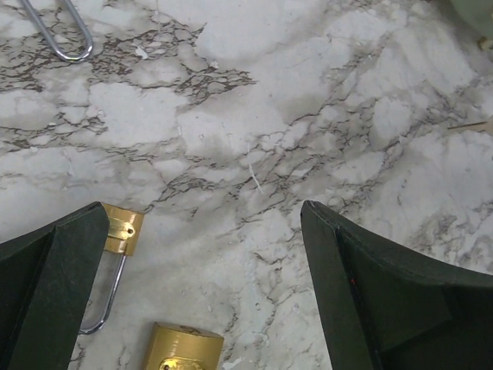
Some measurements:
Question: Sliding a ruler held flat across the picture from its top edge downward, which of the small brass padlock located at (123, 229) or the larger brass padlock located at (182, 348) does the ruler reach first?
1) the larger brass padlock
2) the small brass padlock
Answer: 2

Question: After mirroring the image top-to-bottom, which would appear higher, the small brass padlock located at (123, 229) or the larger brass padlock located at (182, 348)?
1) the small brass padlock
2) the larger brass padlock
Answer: 2

